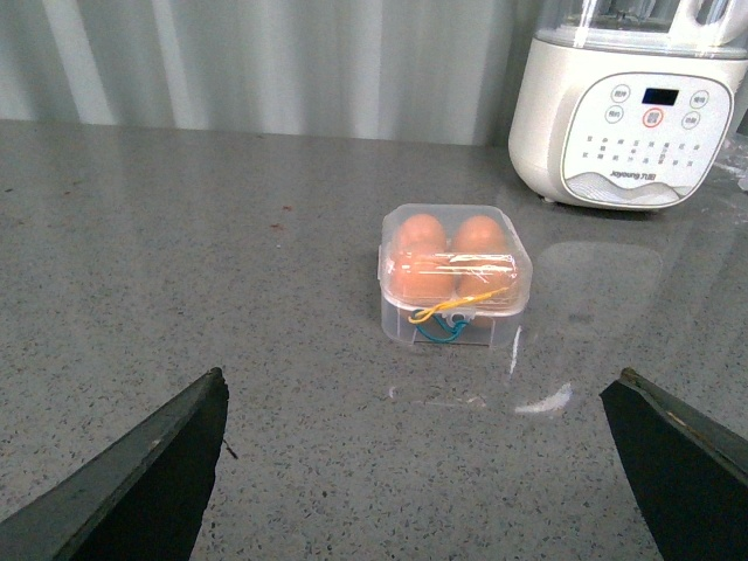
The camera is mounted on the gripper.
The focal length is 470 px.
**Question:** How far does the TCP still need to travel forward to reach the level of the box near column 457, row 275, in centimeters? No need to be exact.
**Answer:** approx. 19 centimeters

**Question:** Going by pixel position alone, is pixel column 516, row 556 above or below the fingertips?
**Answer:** below

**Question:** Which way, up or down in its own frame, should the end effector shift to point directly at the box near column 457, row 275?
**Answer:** down

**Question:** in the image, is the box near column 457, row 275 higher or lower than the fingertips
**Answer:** higher

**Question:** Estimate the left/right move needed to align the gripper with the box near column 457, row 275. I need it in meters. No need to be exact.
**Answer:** right by 0.05 meters

